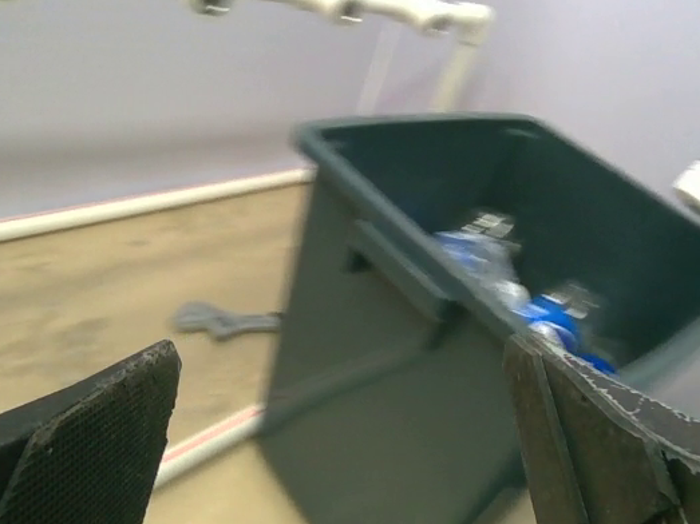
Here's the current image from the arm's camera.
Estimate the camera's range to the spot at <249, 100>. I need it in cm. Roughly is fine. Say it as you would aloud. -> Eighty-eight centimetres.
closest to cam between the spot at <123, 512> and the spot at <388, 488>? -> The spot at <123, 512>.
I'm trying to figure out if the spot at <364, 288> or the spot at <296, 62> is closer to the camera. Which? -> The spot at <364, 288>.
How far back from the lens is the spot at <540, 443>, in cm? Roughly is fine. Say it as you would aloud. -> Twelve centimetres.
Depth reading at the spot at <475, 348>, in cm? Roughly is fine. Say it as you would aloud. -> Thirty-two centimetres.
